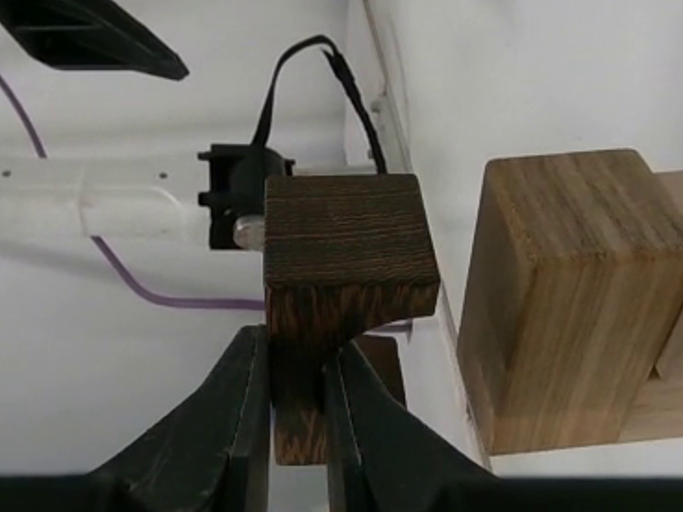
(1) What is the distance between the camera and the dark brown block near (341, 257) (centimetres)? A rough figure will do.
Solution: 12 centimetres
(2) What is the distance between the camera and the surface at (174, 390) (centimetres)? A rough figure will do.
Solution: 152 centimetres
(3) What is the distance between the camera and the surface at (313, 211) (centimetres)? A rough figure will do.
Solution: 13 centimetres
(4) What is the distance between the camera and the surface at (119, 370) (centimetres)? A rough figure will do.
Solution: 144 centimetres
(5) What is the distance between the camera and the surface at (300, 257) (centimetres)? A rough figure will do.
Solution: 12 centimetres
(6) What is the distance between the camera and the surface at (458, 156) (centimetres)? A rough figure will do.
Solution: 44 centimetres
